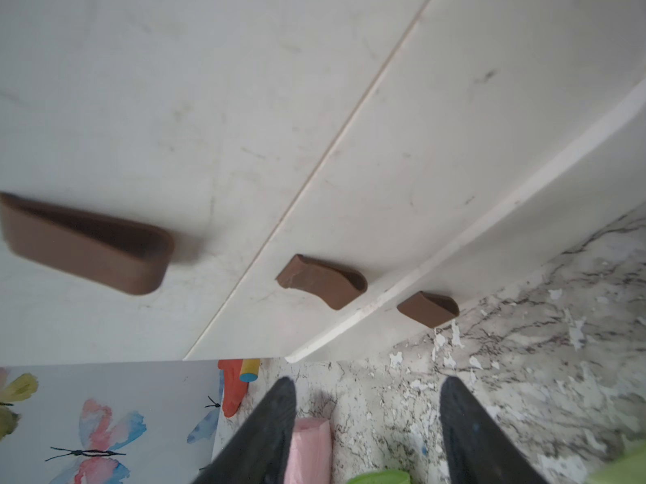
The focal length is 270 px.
Prompt: how far to the pink roll from the fingertips
(Unit: centimeters) Just the number.
Response: 21.1

